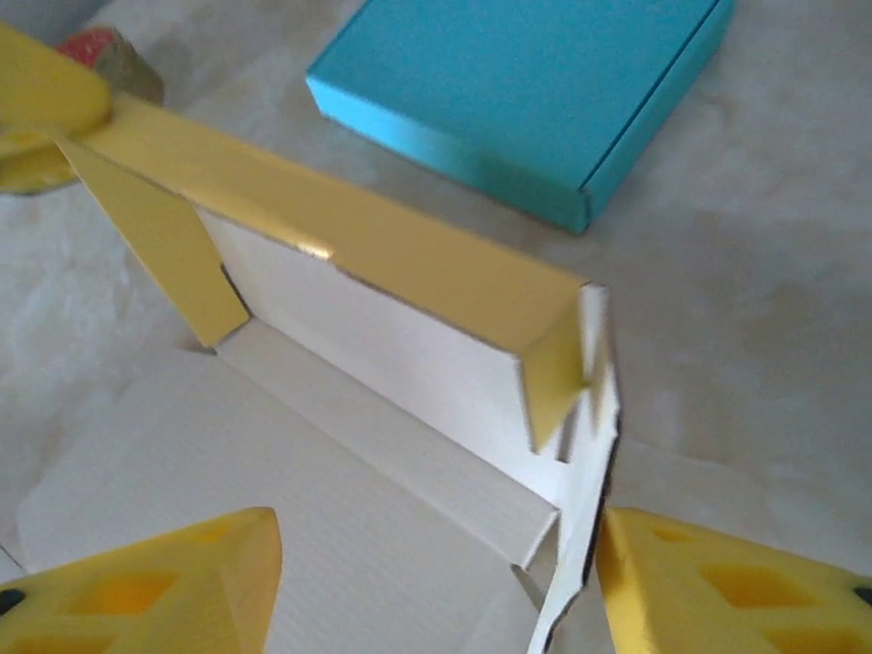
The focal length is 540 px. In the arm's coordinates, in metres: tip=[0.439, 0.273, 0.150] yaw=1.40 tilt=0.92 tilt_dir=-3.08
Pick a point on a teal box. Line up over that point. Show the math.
Teal box: pixel (532, 82)
Spot straight below the gripper: (539, 560)
Offset right in the image ≈ 0.020 m
Offset up in the image ≈ 0.220 m
Image right, in the arm's axes = (cos(yaw), sin(yaw)) = (cos(1.40), sin(1.40)) = (0.170, 0.985)
Image up, in the arm's axes = (-sin(yaw), cos(yaw)) = (-0.985, 0.170)
Move = offset right × image right + offset up × image up = 0.020 × (0.170, 0.985) + 0.220 × (-0.985, 0.170) = (-0.213, 0.057) m
Target = tip + move = (0.439, 0.273) + (-0.213, 0.057) = (0.226, 0.330) m
Length of the move = √((-0.213)² + 0.057²) = 0.220 m
Lined up already (within 0.02 m)? 0.220 ≥ 0.02, so no
